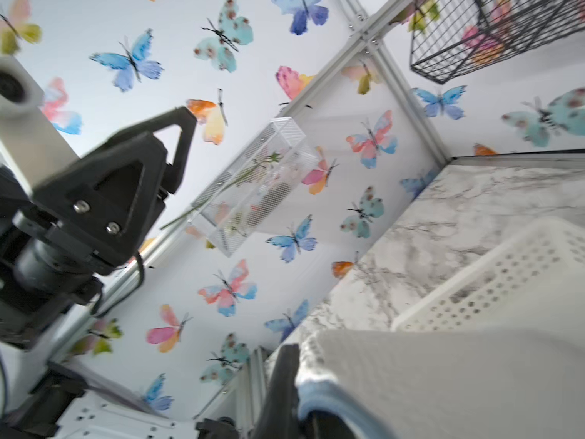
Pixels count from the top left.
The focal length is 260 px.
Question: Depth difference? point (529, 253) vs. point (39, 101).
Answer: about 6.7 inches

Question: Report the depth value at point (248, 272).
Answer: about 28.0 inches

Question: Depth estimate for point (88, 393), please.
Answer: about 15.3 inches

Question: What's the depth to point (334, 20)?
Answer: about 24.4 inches

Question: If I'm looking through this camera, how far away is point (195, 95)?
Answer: about 23.7 inches

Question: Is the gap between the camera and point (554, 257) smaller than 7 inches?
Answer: no

